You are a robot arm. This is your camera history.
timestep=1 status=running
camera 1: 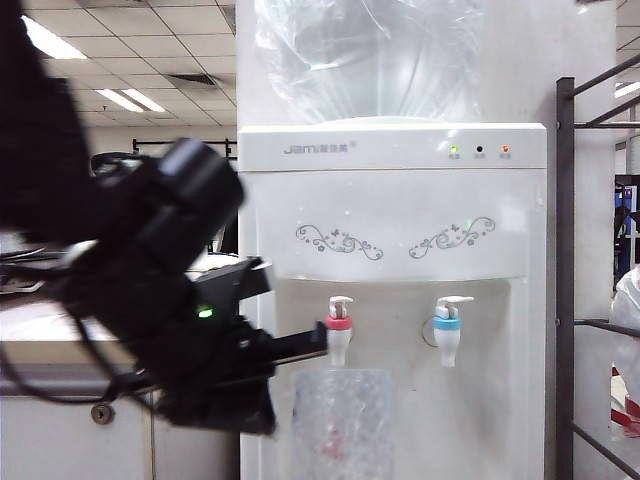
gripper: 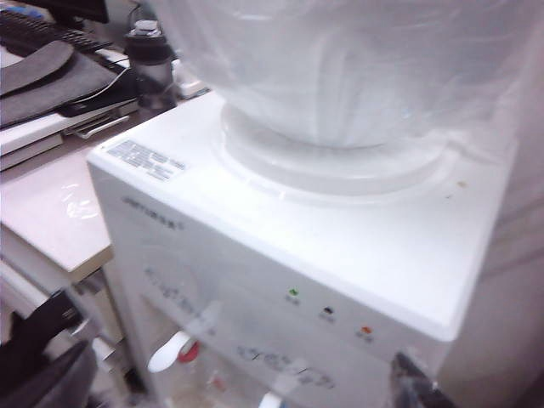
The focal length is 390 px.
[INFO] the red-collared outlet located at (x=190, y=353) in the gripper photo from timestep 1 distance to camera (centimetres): 38
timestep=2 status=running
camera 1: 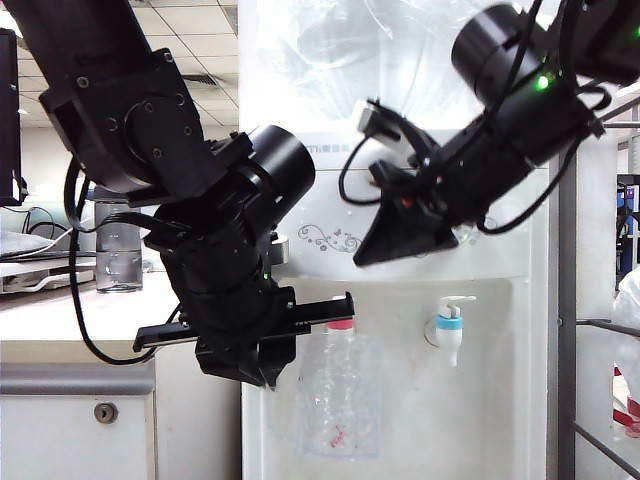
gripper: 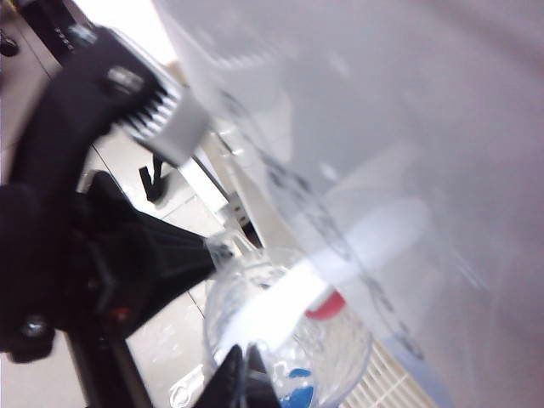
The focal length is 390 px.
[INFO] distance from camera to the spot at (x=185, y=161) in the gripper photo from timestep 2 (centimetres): 13
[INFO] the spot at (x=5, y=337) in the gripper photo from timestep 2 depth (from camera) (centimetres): 14
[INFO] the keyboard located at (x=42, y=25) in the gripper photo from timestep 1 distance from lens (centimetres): 103
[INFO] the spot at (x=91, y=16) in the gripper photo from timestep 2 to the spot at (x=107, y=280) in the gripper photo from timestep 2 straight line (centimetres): 27
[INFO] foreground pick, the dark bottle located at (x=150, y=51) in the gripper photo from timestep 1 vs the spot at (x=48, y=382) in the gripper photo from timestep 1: spot at (x=48, y=382) in the gripper photo from timestep 1
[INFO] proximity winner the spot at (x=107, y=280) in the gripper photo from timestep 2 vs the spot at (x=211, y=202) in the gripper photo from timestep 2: spot at (x=107, y=280) in the gripper photo from timestep 2
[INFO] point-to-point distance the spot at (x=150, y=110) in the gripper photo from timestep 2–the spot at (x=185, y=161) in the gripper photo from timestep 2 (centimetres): 2
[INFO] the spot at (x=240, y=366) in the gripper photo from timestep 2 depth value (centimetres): 9
